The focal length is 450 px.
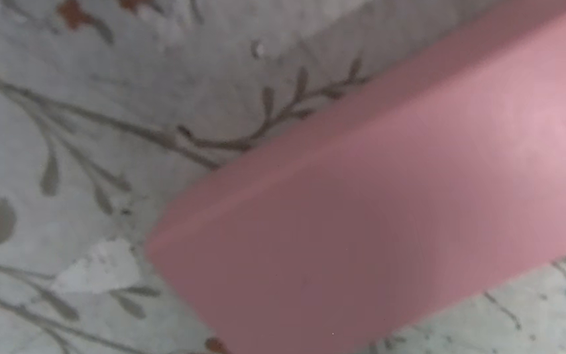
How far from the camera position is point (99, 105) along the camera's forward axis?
0.233ft

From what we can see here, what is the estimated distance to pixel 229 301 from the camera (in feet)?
0.210

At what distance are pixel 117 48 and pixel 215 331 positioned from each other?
0.129ft

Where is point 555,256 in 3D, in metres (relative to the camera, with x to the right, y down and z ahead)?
(0.036, 0.010, 0.053)

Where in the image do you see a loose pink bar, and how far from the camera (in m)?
(390, 188), 0.053 m

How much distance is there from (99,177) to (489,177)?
2.31 inches

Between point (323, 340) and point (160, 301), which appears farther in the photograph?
point (160, 301)

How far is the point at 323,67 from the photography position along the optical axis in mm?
63

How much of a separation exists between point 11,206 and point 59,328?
25 mm

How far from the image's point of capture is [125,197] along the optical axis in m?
0.077

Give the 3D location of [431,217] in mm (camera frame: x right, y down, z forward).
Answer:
(19, 5, 54)

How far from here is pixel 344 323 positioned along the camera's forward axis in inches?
2.50

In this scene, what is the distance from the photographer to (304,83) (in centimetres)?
6.5

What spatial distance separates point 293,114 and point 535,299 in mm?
54

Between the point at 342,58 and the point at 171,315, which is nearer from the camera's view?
the point at 342,58

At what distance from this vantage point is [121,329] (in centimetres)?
9.1

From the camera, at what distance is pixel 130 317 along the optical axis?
0.089m
